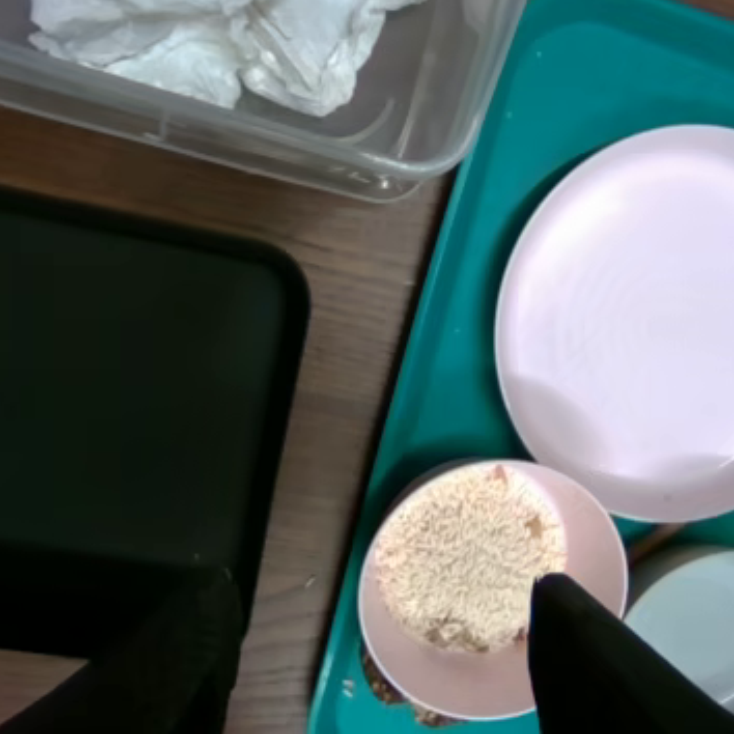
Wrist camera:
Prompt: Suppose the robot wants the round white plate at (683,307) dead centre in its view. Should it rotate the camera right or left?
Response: right

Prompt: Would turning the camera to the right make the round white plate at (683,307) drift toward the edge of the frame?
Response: no

